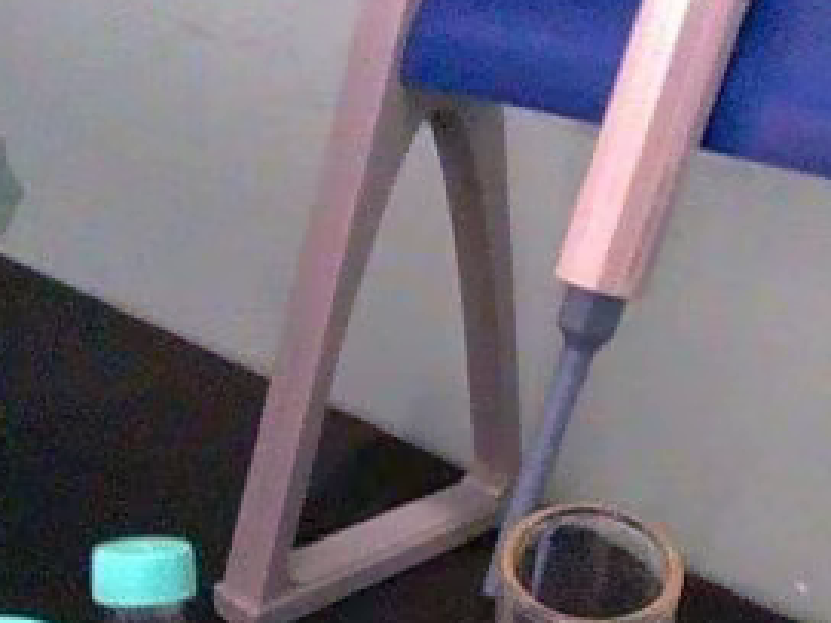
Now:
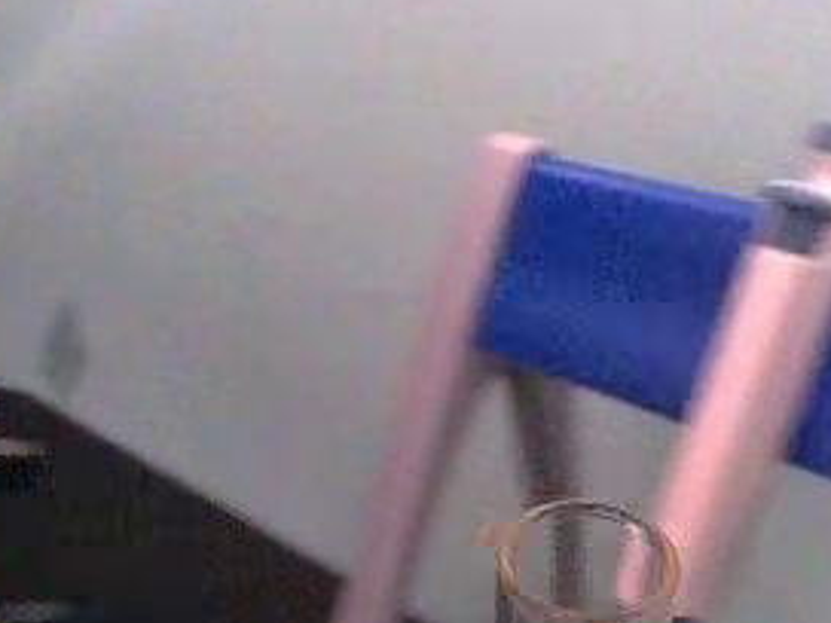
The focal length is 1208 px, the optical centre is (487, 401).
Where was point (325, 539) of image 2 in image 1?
[261, 339]
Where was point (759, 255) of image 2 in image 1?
out of view
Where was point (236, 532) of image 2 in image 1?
[175, 350]
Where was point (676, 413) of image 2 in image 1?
[599, 113]
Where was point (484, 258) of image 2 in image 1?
out of view
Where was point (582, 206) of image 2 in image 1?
out of view
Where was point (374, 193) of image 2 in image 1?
out of view
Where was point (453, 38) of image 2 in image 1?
out of view
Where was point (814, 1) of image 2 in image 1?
out of view
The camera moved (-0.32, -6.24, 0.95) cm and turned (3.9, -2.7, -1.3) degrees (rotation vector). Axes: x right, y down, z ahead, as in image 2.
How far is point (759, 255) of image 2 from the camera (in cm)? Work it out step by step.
Same point in image 1: out of view, so can't triangulate
Estimated depth ≈ 30.4 cm
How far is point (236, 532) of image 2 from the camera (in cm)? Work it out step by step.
Same point in image 1: (175, 350)
Lens distortion: small
Without the rotation = (175, 350) rotated by (-3.9, 2.7, 1.3) degrees = (236, 426)
Shift in y = 426 - 532 = -106 px
Pixels from centre = 426 - 401 = 25 px
Depth = (focal length * move down - pixels from centre * move ahead) / shift = (1208 * (-6.24) - 25 * 0.95) / (-106) = (-7537.92 - 23.75) / (-106) = -7561.67 / (-106) = 71.3 cm
